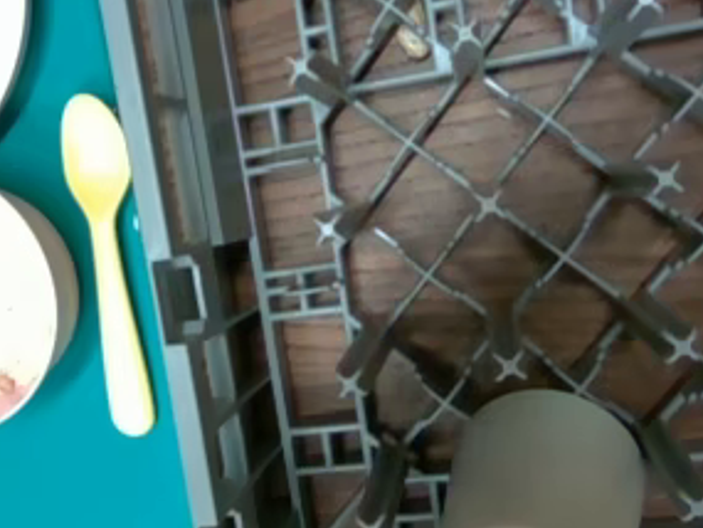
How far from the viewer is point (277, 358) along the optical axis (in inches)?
13.93

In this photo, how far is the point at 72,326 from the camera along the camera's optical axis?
373 mm

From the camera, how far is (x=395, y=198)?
34.6 centimetres

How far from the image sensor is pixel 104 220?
361 mm

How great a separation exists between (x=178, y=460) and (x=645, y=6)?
0.28 m

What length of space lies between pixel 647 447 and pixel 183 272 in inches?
7.42

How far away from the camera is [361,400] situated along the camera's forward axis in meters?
0.35

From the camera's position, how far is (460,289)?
1.134 ft

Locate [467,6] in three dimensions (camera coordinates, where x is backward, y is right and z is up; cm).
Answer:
(-33.0, 4.5, 10.3)

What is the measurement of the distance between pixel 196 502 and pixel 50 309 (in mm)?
136

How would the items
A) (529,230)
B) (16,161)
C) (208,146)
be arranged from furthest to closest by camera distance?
(16,161) → (529,230) → (208,146)

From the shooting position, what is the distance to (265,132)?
348mm

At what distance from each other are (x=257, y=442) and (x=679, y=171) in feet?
0.66

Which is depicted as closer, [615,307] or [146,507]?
[615,307]

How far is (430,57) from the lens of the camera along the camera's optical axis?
33.6 centimetres

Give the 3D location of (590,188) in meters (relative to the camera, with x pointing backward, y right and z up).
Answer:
(-0.333, 0.095, 0.030)

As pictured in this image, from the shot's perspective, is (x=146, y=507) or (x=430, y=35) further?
(x=146, y=507)

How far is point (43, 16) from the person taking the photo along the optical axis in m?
0.37

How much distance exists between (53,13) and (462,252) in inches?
8.51

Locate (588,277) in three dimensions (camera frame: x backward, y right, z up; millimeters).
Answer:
(-332, 95, -6)

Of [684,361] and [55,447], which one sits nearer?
[684,361]

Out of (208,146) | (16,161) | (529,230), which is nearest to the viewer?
(208,146)

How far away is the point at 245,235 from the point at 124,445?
131 mm
